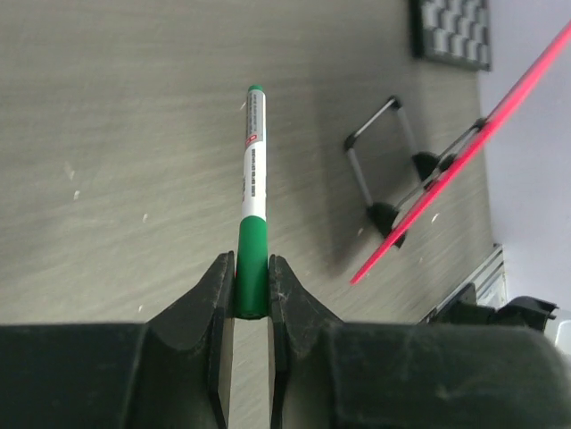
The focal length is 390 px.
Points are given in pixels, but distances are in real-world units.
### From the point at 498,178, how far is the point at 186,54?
0.809 metres

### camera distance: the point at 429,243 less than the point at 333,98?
nope

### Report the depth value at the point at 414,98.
0.637 metres

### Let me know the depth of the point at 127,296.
0.293 metres

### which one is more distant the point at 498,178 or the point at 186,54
the point at 498,178

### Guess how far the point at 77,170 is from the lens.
0.267 metres

